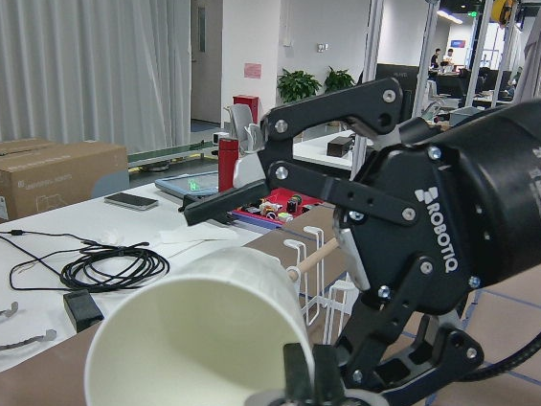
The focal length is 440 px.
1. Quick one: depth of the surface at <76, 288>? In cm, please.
91.4 centimetres
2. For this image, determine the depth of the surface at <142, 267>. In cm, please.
100.3 centimetres
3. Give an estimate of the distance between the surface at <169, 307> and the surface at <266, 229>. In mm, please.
1051 millimetres
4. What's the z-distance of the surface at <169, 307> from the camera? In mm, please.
208 millimetres
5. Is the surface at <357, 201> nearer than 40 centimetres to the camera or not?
Yes
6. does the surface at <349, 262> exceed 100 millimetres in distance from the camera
Yes
